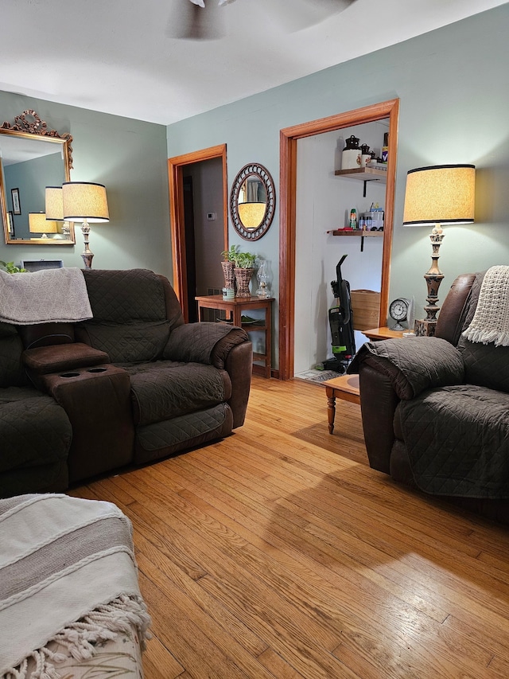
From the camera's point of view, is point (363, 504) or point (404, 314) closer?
point (363, 504)

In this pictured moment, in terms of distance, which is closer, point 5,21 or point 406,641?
point 406,641

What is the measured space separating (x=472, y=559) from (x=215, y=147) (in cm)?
392

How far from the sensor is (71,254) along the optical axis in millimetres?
4324

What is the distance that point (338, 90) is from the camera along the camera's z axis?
3.21 meters

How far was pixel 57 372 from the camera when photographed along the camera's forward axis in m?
2.26

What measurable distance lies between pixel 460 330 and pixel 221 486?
148 centimetres

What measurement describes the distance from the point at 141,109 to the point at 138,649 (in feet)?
14.8

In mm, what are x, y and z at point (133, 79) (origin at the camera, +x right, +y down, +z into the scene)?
(-948, -2026, 3502)

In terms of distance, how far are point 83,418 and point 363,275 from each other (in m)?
3.53

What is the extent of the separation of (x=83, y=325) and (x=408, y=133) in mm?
2382

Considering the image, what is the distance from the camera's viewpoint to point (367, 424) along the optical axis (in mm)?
2207

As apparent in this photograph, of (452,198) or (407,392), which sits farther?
(452,198)

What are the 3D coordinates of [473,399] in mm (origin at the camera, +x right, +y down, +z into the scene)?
(948, 261, 1938)

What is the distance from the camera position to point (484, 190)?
8.43 feet

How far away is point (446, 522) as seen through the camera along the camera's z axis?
187 cm

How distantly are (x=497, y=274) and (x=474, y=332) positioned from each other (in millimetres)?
315

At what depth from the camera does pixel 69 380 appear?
2078mm

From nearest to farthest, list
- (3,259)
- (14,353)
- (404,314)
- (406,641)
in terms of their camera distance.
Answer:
(406,641), (14,353), (404,314), (3,259)

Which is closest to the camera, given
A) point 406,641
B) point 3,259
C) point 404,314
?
point 406,641

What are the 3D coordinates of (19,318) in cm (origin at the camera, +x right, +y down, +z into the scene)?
(-129, -12, 245)

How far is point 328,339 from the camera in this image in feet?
14.7

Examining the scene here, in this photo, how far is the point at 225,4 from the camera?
2363 millimetres
